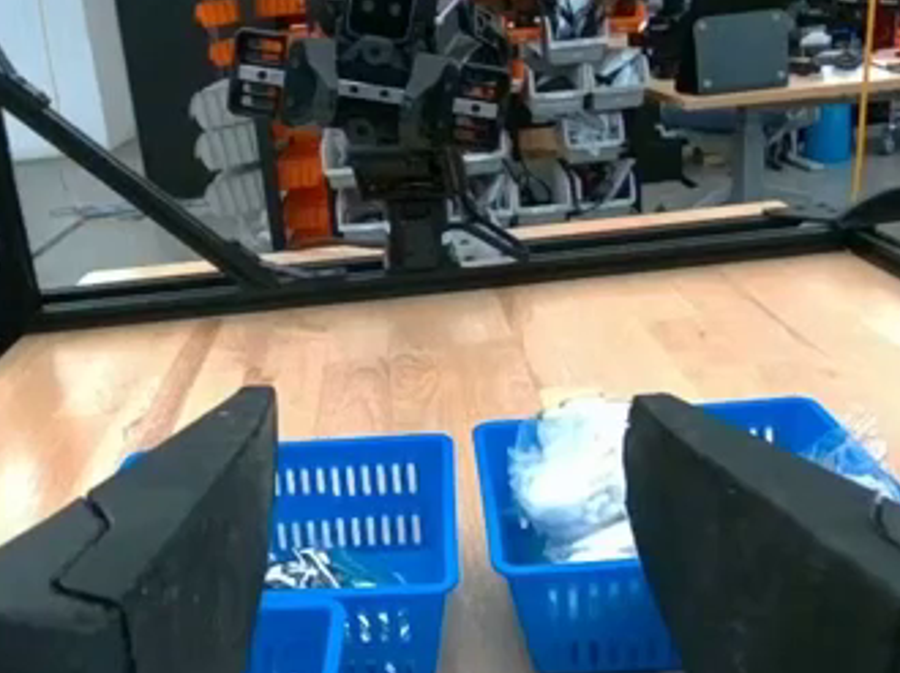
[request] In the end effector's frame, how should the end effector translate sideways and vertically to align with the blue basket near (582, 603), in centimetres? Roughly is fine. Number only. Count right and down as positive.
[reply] (7, 16)
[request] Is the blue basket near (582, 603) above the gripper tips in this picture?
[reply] no
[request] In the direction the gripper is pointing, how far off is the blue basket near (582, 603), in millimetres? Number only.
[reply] 149
